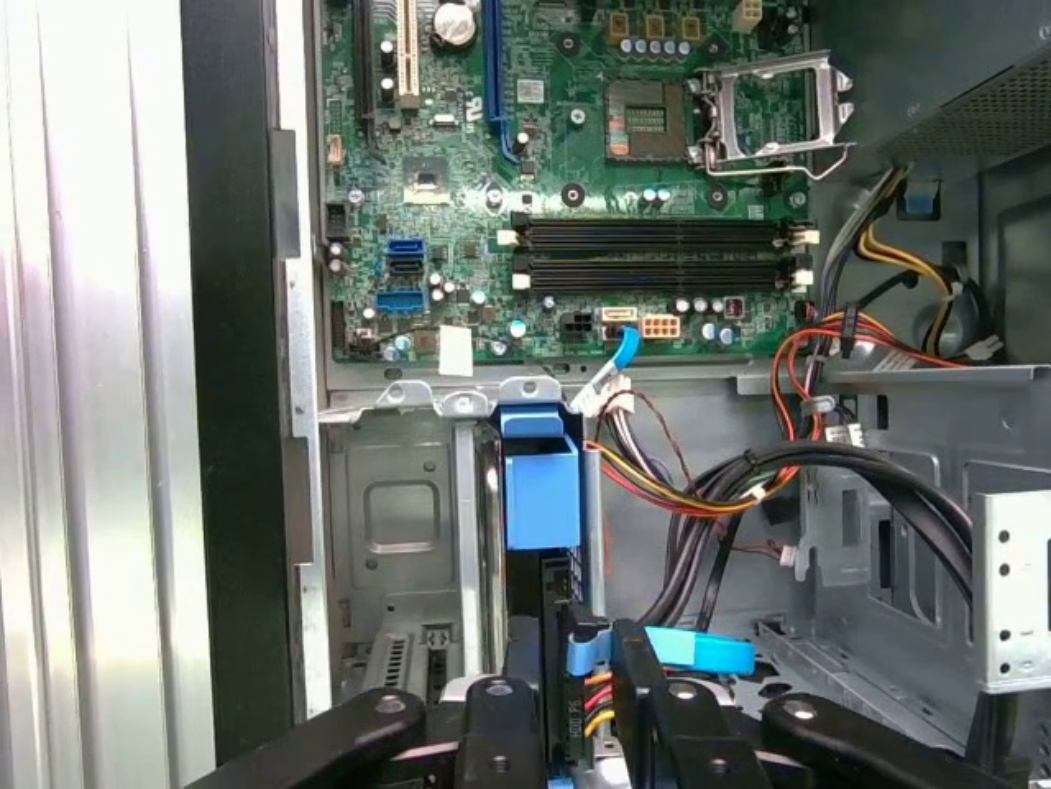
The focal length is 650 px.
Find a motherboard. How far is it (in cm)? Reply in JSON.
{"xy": [516, 193], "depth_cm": 32.3}
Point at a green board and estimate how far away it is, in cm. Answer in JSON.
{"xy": [552, 81], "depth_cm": 32.5}
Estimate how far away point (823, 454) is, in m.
0.278
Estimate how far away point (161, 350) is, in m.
0.322
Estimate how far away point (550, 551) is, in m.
0.188
